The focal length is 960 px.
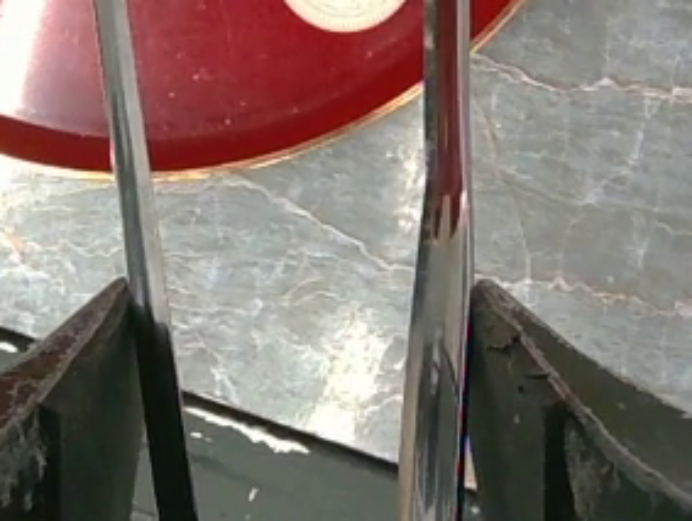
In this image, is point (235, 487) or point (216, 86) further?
point (235, 487)

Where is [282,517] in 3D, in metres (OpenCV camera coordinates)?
(-0.022, 0.088, 0.336)

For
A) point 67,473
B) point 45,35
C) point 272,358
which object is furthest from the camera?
point 272,358

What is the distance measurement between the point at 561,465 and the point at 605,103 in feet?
0.776

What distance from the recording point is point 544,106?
0.310 m

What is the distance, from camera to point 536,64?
0.307 metres

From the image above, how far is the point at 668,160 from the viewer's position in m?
0.315

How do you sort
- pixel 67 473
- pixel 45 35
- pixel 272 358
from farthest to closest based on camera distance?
pixel 272 358 → pixel 45 35 → pixel 67 473

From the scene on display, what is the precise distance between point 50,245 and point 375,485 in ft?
0.449

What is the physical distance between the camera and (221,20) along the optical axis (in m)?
0.297

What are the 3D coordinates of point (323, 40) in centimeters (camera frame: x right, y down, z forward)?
(-0.7, -7.0, 29.9)

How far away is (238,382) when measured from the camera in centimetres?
32.7

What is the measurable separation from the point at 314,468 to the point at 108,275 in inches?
3.77

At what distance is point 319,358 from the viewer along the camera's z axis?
1.069 feet

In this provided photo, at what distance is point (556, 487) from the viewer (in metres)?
0.096

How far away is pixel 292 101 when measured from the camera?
0.994 ft

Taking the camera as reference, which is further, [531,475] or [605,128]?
[605,128]

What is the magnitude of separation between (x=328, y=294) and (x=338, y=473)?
6.3cm

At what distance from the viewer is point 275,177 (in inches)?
12.29

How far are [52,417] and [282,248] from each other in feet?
0.733

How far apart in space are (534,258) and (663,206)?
0.150 ft

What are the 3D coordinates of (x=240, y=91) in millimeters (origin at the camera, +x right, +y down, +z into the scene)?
(-34, -54, 302)
